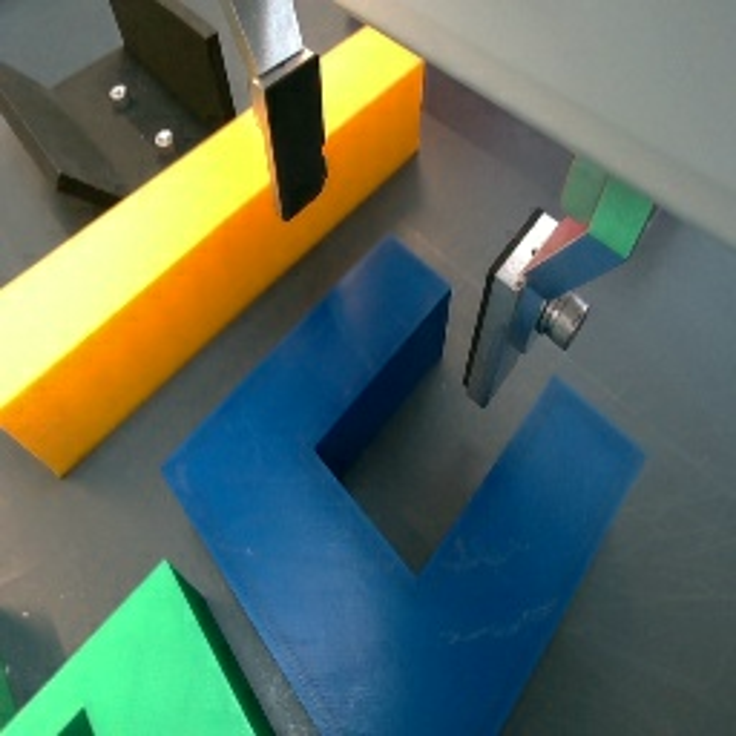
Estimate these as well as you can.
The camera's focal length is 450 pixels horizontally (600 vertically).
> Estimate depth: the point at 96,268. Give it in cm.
15.8 cm
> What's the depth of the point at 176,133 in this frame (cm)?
24.3 cm
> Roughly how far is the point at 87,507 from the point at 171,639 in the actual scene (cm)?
7.2 cm
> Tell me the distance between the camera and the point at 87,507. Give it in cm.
16.0 cm
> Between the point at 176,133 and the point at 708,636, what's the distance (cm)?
27.9 cm
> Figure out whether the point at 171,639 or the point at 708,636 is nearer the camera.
the point at 171,639
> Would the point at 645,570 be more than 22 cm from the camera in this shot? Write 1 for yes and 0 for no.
0
